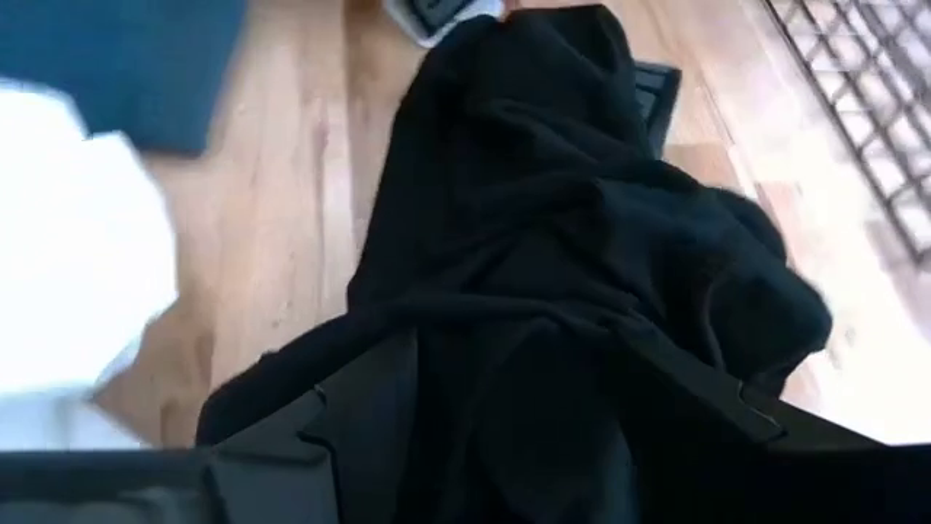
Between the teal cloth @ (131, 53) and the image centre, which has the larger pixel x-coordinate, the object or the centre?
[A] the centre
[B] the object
A
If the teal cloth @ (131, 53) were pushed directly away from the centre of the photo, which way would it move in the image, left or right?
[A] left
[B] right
A
